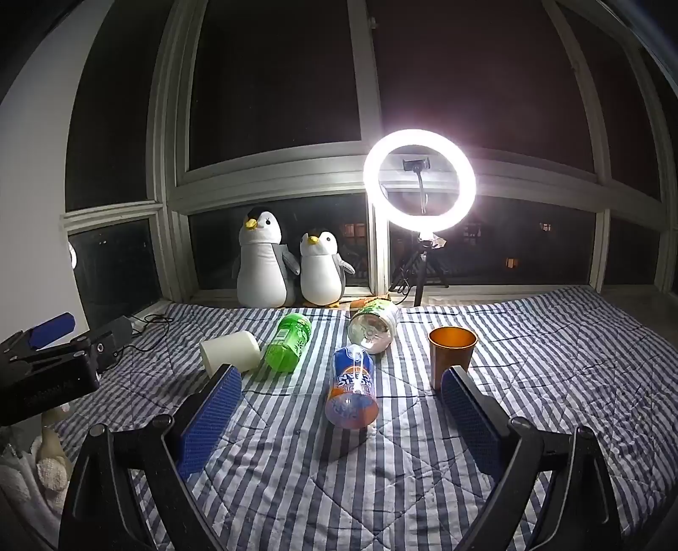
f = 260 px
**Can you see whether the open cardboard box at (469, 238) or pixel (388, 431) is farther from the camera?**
Can't see any open cardboard box

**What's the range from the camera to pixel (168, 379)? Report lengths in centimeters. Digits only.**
41.8

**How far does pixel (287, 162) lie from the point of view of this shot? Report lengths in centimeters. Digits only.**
69.0

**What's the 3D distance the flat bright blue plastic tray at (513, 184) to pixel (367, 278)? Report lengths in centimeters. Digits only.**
Not in view

